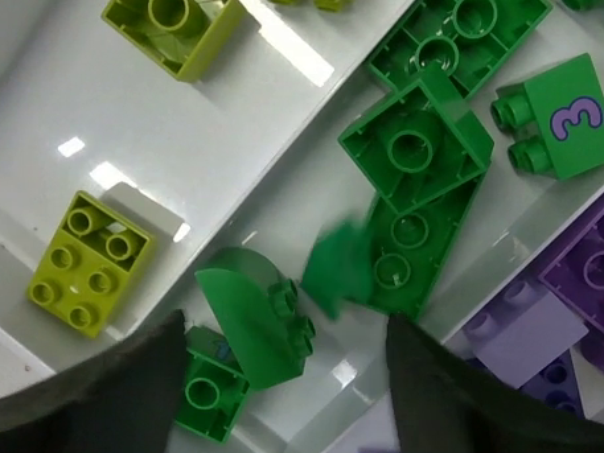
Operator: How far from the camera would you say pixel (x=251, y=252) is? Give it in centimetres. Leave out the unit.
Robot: 19.6
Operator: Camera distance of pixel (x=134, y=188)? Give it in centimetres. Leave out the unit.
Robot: 20.2
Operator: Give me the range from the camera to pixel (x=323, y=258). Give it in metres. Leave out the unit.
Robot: 0.178
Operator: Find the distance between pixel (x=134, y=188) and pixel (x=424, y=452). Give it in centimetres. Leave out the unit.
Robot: 14.9
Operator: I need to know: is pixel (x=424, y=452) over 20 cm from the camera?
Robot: nope
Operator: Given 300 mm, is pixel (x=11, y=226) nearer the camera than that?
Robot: yep
